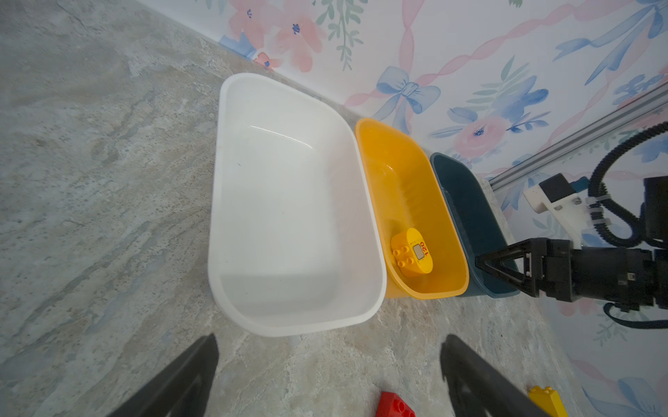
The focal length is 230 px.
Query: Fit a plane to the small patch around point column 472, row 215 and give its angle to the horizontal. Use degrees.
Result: About 87 degrees.
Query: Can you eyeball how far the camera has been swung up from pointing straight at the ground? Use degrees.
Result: About 44 degrees.
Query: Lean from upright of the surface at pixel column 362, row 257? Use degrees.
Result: About 4 degrees.
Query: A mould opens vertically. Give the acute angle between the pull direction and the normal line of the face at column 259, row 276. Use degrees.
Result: About 0 degrees.
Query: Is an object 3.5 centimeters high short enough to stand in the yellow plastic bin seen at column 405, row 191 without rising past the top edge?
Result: Yes.
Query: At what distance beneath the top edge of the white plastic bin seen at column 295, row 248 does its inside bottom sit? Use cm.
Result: About 6.3 centimeters.
